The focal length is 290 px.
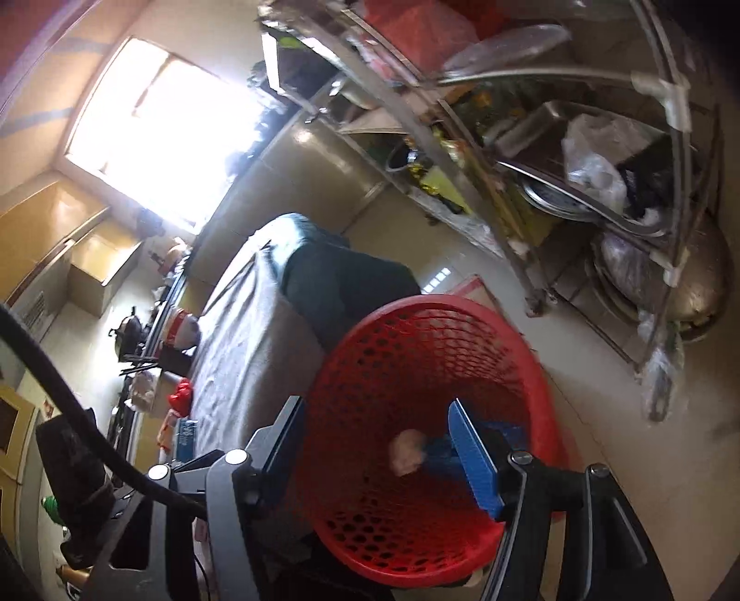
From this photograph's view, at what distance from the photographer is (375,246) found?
139.4cm

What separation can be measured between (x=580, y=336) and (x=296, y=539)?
0.671 metres

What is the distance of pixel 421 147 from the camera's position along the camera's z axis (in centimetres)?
38.2

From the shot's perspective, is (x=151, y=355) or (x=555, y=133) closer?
(x=555, y=133)

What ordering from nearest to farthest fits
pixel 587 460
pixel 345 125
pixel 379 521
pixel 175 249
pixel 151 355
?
pixel 379 521 → pixel 587 460 → pixel 345 125 → pixel 151 355 → pixel 175 249

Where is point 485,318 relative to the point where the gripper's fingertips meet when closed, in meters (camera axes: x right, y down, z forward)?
(0.077, -0.042, 0.060)

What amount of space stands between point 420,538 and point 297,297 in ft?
0.926

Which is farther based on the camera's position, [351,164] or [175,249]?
[175,249]

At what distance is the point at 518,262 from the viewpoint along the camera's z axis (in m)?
0.570

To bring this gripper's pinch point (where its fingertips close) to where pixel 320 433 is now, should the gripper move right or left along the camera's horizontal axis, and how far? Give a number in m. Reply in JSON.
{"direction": "left", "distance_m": 0.057}

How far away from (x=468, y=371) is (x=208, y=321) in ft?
2.277

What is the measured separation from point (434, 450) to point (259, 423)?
0.594 ft

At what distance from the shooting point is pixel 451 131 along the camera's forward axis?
330 millimetres

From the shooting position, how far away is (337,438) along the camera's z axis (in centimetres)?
28.6

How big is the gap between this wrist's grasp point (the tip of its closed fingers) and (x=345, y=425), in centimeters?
18.4

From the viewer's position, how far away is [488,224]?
19.57 inches

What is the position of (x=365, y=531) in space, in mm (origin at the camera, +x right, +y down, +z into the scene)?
(-8, 189, 212)

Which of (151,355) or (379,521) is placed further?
(151,355)

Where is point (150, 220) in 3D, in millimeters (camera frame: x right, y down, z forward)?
(-1794, -849, 1637)

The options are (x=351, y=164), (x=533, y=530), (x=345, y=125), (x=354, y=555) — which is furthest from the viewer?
(x=351, y=164)

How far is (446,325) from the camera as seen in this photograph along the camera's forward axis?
0.826 ft

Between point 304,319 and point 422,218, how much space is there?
107.5cm

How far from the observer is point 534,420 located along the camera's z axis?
13.7cm

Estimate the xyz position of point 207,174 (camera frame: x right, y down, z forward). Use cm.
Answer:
(-128.6, -116.8, 168.6)

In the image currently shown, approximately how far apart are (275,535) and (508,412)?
0.920 ft

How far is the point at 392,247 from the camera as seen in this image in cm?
128.2

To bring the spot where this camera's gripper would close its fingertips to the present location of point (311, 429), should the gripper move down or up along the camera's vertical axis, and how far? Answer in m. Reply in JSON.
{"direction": "down", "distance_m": 0.069}
